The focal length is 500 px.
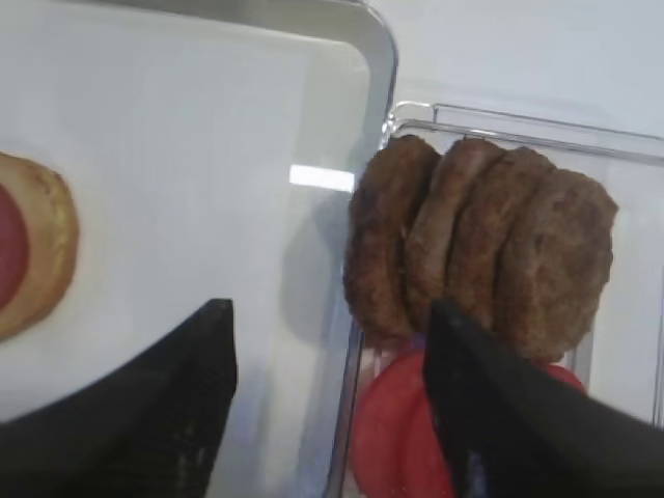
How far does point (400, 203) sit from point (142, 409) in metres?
0.14

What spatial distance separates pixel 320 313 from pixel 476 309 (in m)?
0.09

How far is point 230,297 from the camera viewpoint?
0.26 m

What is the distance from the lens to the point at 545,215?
0.20m

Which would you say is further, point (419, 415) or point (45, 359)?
point (45, 359)

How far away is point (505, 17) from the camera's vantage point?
0.28 m

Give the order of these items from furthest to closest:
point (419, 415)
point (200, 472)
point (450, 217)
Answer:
1. point (419, 415)
2. point (450, 217)
3. point (200, 472)

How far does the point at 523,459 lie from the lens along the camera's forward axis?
2.63 inches

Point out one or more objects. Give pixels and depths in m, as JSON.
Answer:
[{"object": "meat patties", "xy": [477, 254], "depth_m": 0.191}]

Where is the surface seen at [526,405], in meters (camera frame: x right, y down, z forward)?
(0.027, 0.025, 0.073)

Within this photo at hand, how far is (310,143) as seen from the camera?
267mm

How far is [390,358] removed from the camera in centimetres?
23.0

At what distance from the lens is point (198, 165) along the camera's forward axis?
26.2 centimetres

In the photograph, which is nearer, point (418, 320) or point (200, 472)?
point (200, 472)

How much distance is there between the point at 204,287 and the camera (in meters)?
0.25

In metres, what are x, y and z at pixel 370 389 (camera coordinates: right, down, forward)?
(0.016, 0.069, 0.224)

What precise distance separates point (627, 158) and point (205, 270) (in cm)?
23.3

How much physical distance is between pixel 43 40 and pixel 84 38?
0.02 m
